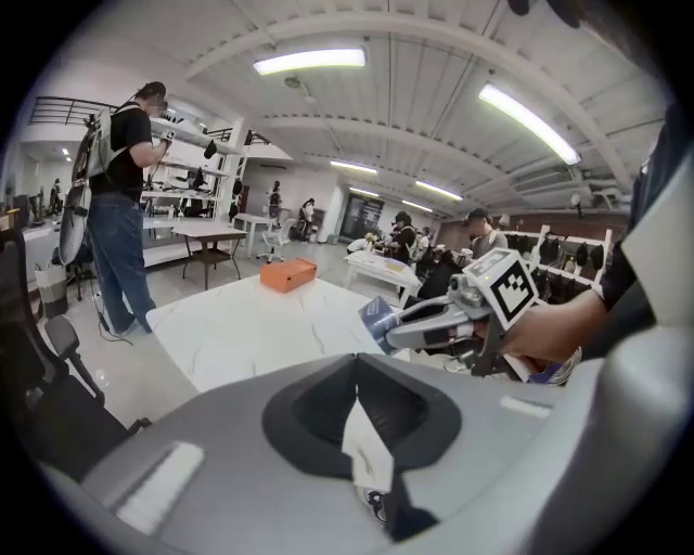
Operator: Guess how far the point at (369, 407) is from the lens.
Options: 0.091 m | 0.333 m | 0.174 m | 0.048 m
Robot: 0.091 m
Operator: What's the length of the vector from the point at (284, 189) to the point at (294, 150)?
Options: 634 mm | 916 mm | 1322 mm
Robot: 1322 mm
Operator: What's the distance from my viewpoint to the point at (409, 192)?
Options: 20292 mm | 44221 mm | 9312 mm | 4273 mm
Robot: 4273 mm
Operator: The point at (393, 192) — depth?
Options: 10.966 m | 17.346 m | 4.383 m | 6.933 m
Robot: 4.383 m
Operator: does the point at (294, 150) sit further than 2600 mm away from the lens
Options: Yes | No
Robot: Yes
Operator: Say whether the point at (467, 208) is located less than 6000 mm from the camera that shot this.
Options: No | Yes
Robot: Yes
